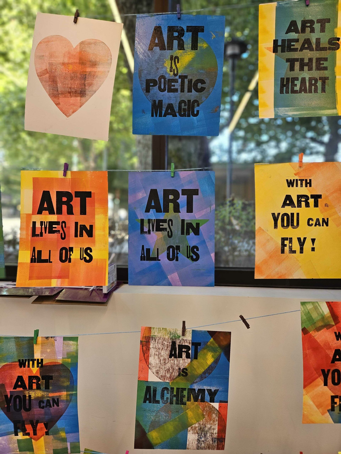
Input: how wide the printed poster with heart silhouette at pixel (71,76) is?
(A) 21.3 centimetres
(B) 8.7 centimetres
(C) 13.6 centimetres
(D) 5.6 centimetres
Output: A
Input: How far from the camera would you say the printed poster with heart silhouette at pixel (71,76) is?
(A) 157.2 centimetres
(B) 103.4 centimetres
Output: B
